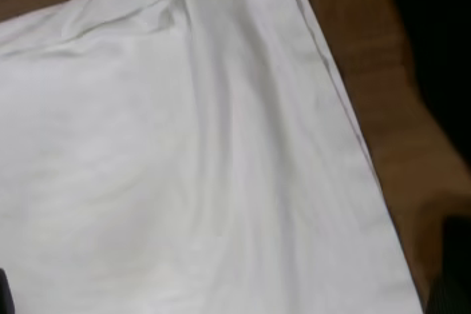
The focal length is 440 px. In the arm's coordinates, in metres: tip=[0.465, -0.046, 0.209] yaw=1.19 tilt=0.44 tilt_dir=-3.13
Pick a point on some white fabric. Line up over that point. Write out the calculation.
White fabric: pixel (106, 147)
Where the gripper would land: (285, 176)
Offset right in the image ≈ -0.138 m
Offset up in the image ≈ 0.019 m
Image right, in the arm's axes = (cos(yaw), sin(yaw)) = (cos(1.19), sin(1.19)) = (0.372, 0.928)
Image up, in the arm's axes = (-sin(yaw), cos(yaw)) = (-0.928, 0.372)
Move = offset right × image right + offset up × image up = -0.138 × (0.372, 0.928) + 0.019 × (-0.928, 0.372) = (-0.069, -0.121) m
Goal = tip + move = (0.465, -0.046) + (-0.069, -0.121) = (0.396, -0.167) m
Distance to move = √((-0.069)² + (-0.121)²) = 0.139 m
Lined up to begin with (within 0.02 m)? 0.139 ≥ 0.02, so no
